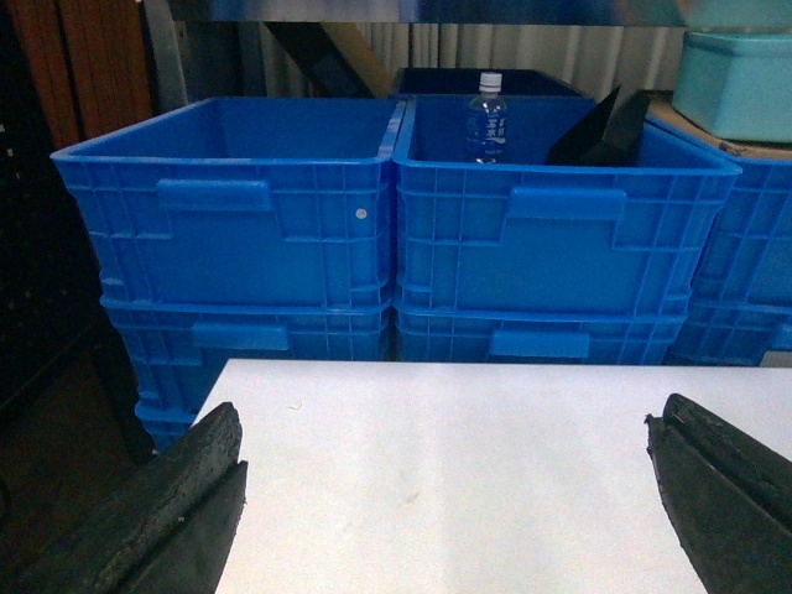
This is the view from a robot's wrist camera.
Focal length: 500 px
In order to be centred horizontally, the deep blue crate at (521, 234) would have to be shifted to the left.
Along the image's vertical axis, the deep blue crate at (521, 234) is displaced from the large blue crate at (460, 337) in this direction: up.
